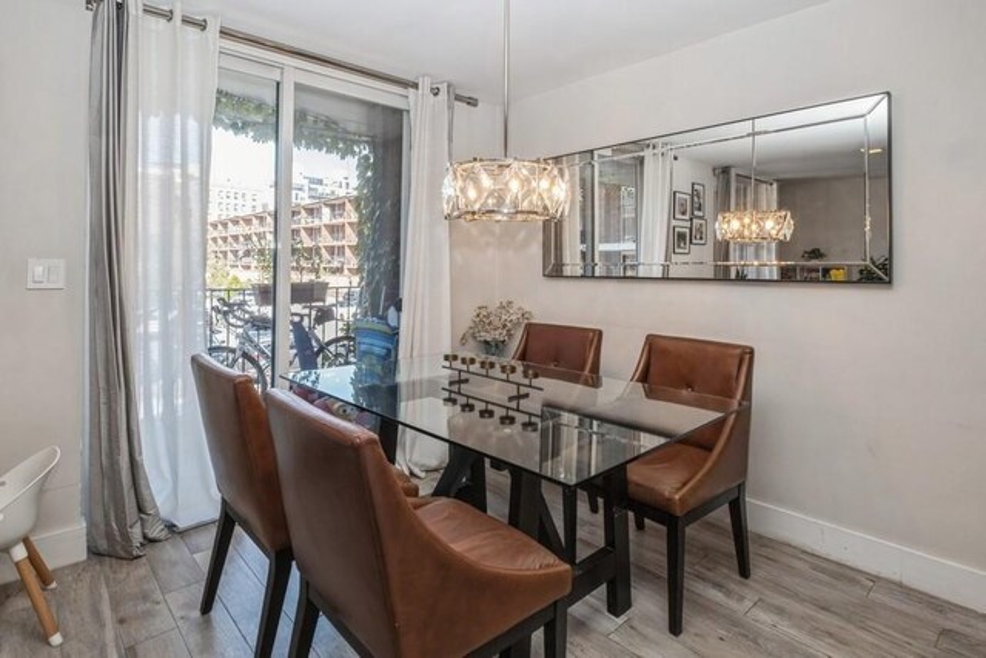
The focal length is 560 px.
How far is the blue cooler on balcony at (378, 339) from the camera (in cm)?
350.4
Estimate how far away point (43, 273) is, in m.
2.258
